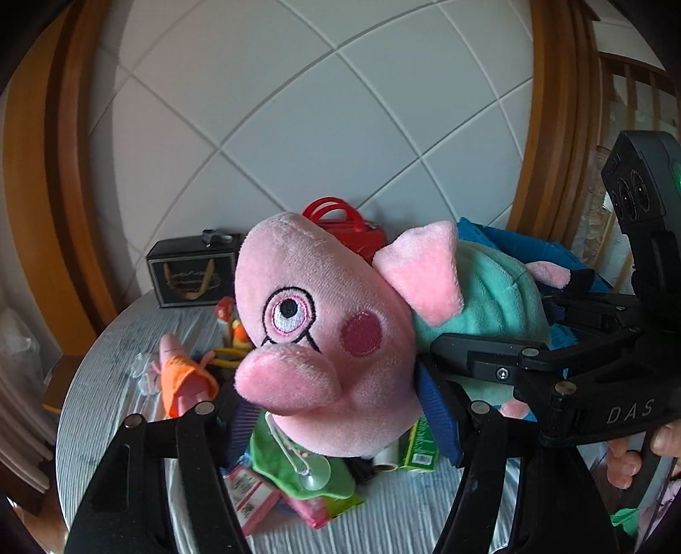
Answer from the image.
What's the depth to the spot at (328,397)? ~7.8 cm
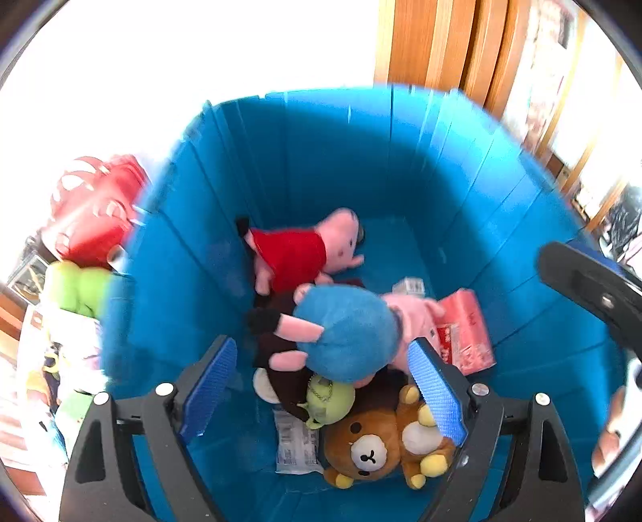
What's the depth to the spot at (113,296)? ~10.6 cm
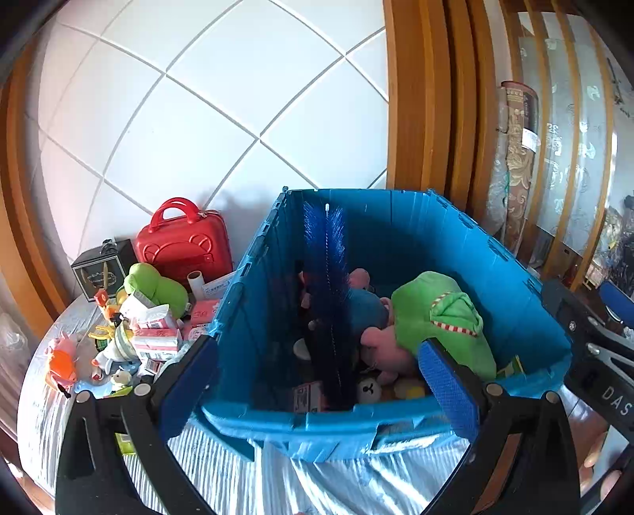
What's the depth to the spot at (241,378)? ~21.7 cm
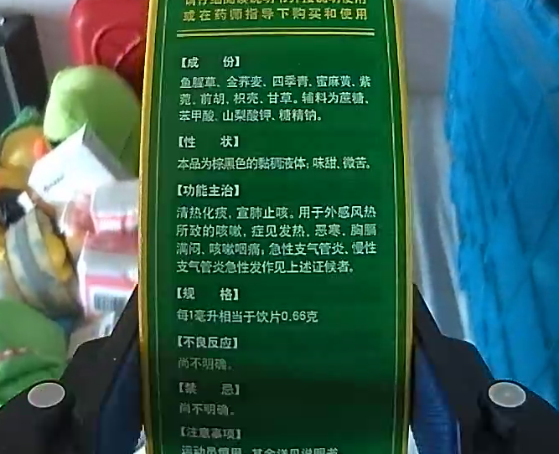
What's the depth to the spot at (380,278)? ~9.8 cm
